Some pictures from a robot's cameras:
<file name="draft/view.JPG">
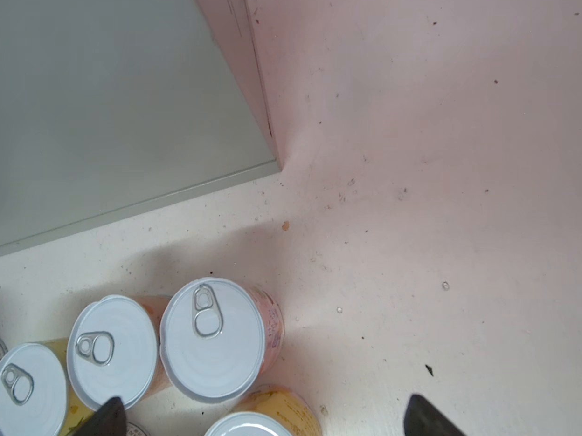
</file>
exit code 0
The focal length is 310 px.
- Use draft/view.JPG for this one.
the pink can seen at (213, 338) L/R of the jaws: Left
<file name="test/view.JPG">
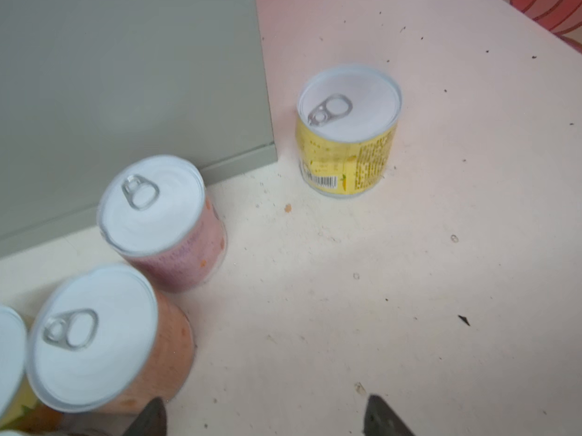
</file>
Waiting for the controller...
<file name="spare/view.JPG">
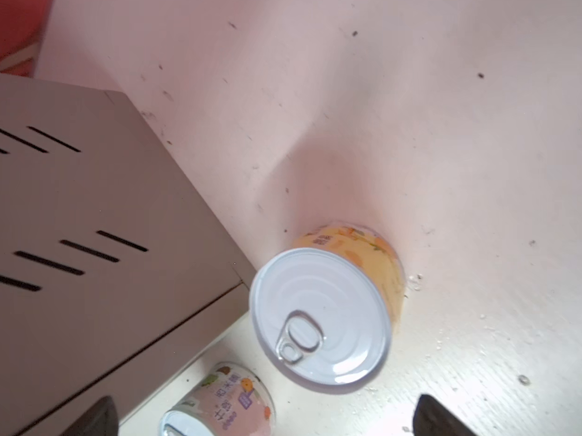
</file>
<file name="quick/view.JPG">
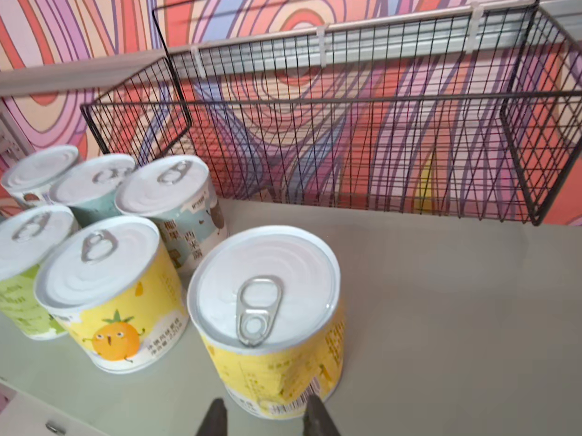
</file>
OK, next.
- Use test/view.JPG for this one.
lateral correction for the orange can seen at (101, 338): 8 centimetres left
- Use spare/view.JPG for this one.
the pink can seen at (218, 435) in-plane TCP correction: 3 centimetres left, 13 centimetres down
